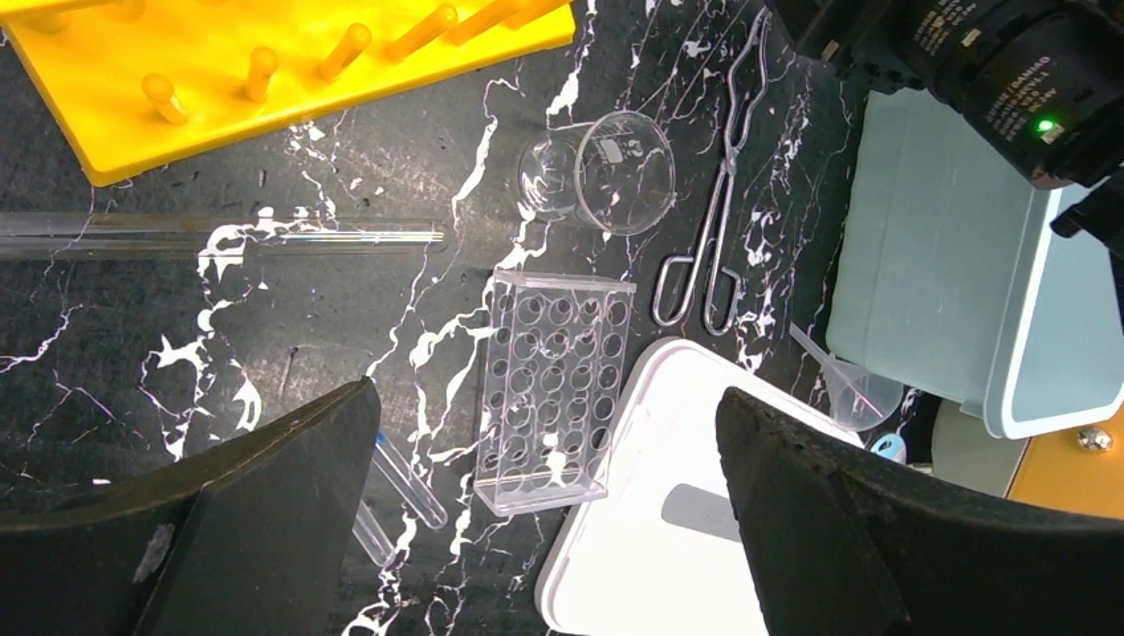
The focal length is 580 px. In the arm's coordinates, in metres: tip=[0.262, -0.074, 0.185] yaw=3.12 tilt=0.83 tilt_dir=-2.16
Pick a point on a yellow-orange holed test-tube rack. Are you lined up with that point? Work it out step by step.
Yellow-orange holed test-tube rack: pixel (196, 78)
Going straight down, the gripper lands at: (378, 299)
Offset right in the image: about -0.070 m
Offset up in the image: about 0.097 m
Image right, in the arm's axes = (cos(yaw), sin(yaw)) = (cos(3.12), sin(3.12)) = (-1.000, 0.022)
Image up, in the arm's axes = (-sin(yaw), cos(yaw)) = (-0.022, -1.000)
Move = offset right * image right + offset up * image up = -0.070 * (-1.000, 0.022) + 0.097 * (-0.022, -1.000) = (0.068, -0.099) m
New position = tip + move = (0.262, -0.074) + (0.068, -0.099) = (0.330, -0.173) m
Length of the move = sqrt(0.068^2 + (-0.099)^2) = 0.120 m
Lined up (within 0.02 m)? 0.120 >= 0.02, so no
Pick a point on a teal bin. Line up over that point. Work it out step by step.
Teal bin: pixel (977, 314)
Going straight down, the gripper lands at: (378, 299)
Offset right in the image: about 0.342 m
Offset up in the image: about -0.020 m
Image right, in the arm's axes = (cos(yaw), sin(yaw)) = (cos(3.12), sin(3.12)) = (-1.000, 0.022)
Image up, in the arm's axes = (-sin(yaw), cos(yaw)) = (-0.022, -1.000)
Move = offset right * image right + offset up * image up = 0.342 * (-1.000, 0.022) + (-0.020) * (-0.022, -1.000) = (-0.342, 0.028) m
New position = tip + move = (0.262, -0.074) + (-0.342, 0.028) = (-0.080, -0.046) m
Length of the move = sqrt((-0.342)^2 + 0.028^2) = 0.343 m
Lined up to begin with (within 0.02 m)? 0.343 >= 0.02, so no
